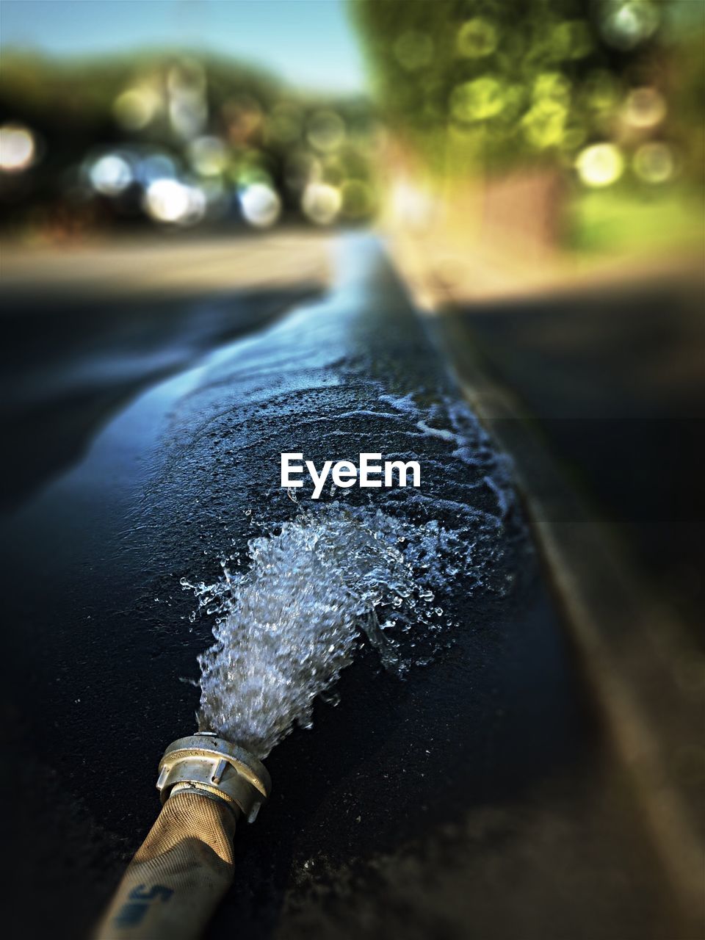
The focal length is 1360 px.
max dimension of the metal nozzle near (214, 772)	9.3 centimetres.
